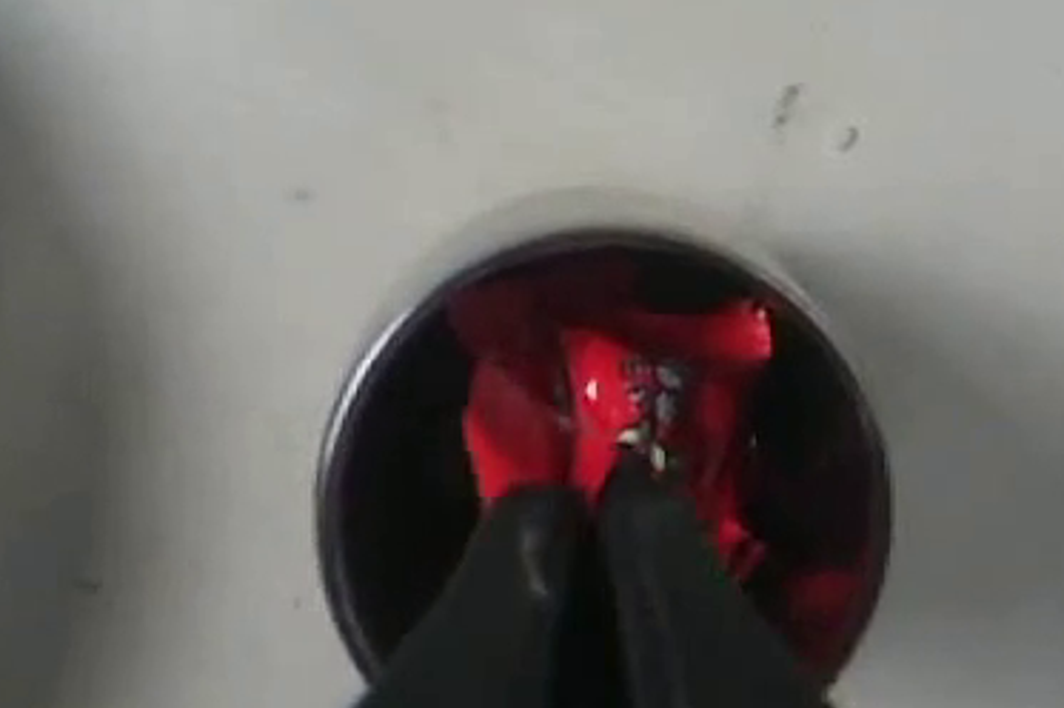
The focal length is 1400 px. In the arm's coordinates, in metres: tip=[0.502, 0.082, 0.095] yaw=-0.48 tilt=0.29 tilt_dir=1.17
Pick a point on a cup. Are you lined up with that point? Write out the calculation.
Cup: pixel (343, 441)
Spot straight below the gripper: (602, 357)
Offset right in the image ≈ -0.030 m
Offset up in the image ≈ 0.003 m
Image right, in the arm's axes = (cos(yaw), sin(yaw)) = (cos(-0.48), sin(-0.48)) = (0.887, -0.462)
Image up, in the arm's axes = (-sin(yaw), cos(yaw)) = (0.462, 0.887)
Move = offset right × image right + offset up × image up = -0.030 × (0.887, -0.462) + 0.003 × (0.462, 0.887) = (-0.025, 0.017) m
Goal = tip + move = (0.502, 0.082) + (-0.025, 0.017) = (0.477, 0.099) m
Length of the move = √((-0.025)² + 0.017²) = 0.030 m
Lined up (within 0.02 m)? 0.030 ≥ 0.02, so no
